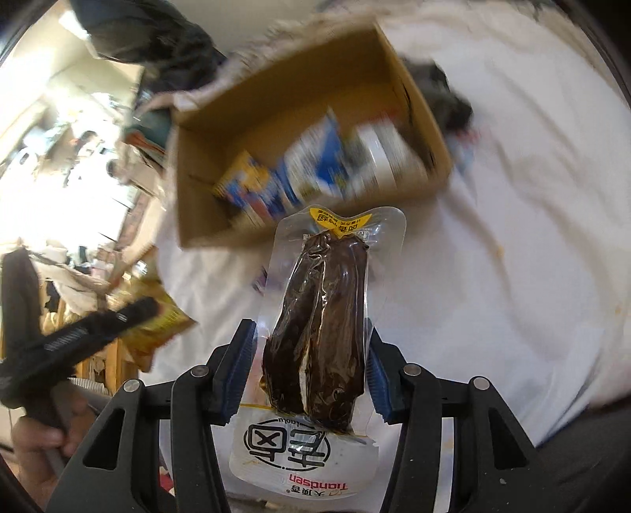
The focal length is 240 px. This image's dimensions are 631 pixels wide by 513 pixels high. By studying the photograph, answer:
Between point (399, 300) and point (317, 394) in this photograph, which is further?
point (399, 300)

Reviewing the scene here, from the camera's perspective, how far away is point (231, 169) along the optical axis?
1.071 feet

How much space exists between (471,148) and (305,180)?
0.708 feet

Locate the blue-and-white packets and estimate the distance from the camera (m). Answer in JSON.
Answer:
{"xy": [316, 170], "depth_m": 0.220}

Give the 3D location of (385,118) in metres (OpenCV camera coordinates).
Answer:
(0.098, -0.176, 0.249)

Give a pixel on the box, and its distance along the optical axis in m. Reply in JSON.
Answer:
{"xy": [300, 79], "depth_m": 0.232}

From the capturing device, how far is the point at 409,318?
205 millimetres

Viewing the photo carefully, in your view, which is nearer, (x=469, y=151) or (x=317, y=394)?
(x=317, y=394)

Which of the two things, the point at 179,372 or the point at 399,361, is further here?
the point at 179,372

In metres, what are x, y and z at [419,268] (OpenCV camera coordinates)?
(0.110, 0.006, 0.218)

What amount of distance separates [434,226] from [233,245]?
23.9 centimetres

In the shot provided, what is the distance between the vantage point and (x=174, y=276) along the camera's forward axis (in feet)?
1.31

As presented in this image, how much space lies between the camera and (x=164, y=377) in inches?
11.79

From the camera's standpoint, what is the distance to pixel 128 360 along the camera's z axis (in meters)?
1.12

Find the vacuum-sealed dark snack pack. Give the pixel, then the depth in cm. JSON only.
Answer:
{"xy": [320, 336], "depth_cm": 9.7}

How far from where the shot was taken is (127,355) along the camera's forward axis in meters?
1.12

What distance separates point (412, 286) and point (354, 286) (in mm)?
139

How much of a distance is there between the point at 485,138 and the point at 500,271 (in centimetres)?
17.7

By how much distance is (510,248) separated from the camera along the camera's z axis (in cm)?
17.2

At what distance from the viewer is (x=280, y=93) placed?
0.25 meters
